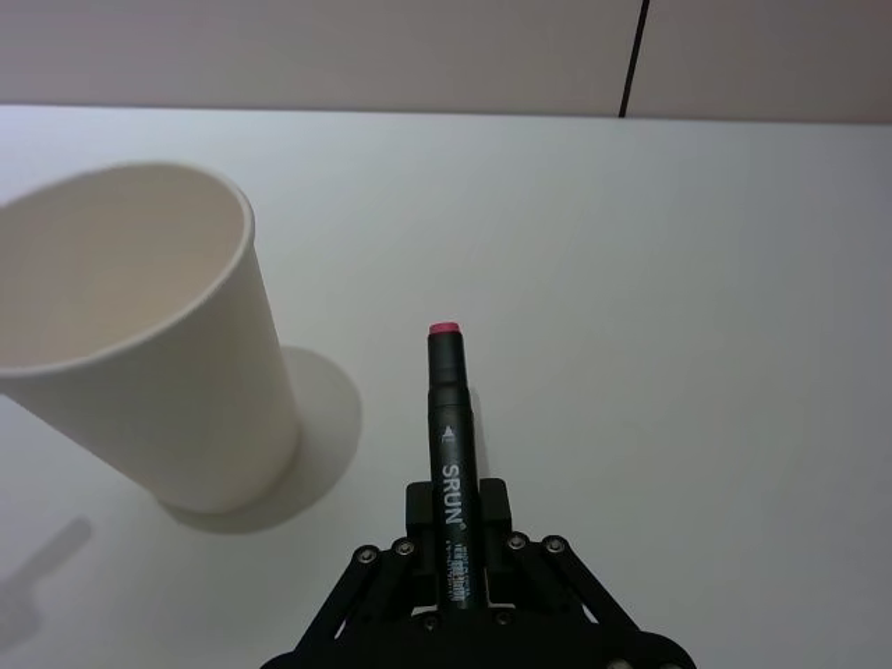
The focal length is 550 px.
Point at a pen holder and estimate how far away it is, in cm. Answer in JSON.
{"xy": [141, 344], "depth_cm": 13.7}
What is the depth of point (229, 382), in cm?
17.4
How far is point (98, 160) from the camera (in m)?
0.405
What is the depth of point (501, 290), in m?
0.308
